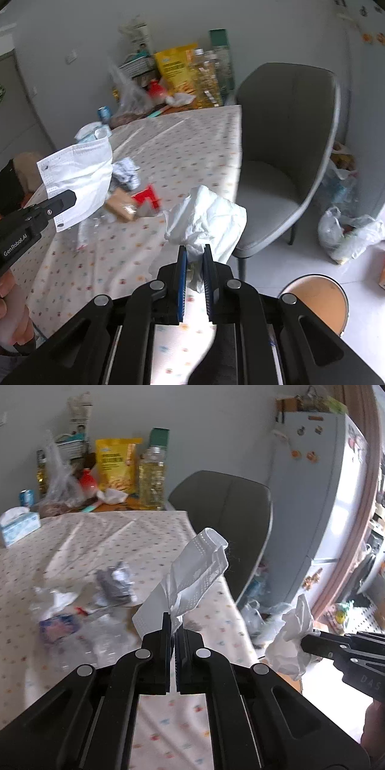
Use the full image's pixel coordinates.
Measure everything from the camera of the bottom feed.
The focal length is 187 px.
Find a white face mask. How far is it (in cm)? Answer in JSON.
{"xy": [194, 570], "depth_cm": 12.2}
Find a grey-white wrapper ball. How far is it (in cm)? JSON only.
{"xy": [116, 582], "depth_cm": 23.6}
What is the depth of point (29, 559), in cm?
34.0
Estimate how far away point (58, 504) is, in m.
0.564
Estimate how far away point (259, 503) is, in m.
0.634
